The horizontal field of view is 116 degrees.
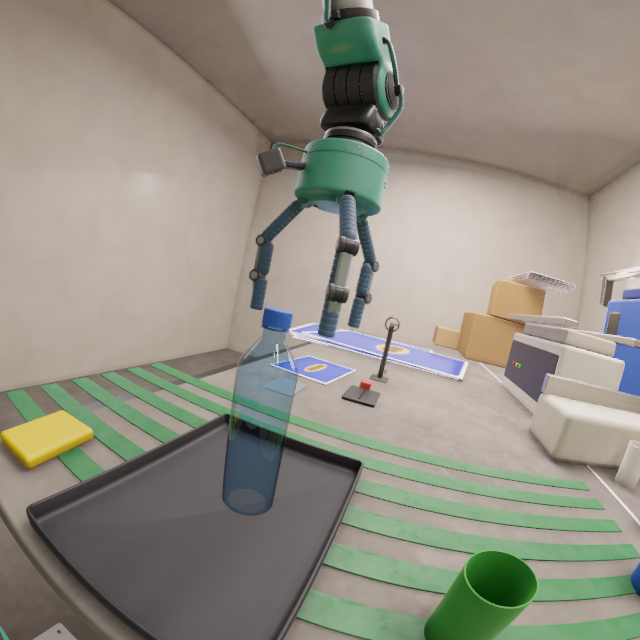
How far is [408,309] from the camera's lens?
140.15 inches

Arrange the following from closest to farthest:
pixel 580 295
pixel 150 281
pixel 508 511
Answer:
pixel 508 511 < pixel 150 281 < pixel 580 295

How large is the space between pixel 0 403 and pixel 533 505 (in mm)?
2620

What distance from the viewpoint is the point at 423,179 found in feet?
11.256

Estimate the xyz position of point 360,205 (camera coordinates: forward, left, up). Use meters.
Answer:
(0.320, -0.043, 0.122)

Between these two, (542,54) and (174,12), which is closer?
(542,54)

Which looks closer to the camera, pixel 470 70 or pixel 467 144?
pixel 470 70

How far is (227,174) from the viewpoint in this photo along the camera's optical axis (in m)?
3.361

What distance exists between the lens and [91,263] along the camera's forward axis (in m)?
2.025

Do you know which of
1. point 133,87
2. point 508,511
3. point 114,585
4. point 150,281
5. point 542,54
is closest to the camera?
point 114,585

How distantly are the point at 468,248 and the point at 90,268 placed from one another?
3774 millimetres

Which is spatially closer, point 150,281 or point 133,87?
point 133,87

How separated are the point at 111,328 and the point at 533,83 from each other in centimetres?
400.3

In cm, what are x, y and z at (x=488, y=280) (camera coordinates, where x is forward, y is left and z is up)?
(326.2, -192.9, 45.2)

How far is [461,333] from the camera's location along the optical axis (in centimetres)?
275.8

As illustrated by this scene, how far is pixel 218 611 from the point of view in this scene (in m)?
0.189

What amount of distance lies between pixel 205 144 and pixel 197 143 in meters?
0.130

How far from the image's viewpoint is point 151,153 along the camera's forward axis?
2.256 meters

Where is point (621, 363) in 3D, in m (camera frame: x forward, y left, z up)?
(0.792, -1.121, -0.162)

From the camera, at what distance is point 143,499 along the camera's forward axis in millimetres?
308

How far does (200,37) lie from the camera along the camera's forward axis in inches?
69.64

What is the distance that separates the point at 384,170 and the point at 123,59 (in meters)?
2.797

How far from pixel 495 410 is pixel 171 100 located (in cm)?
332.5
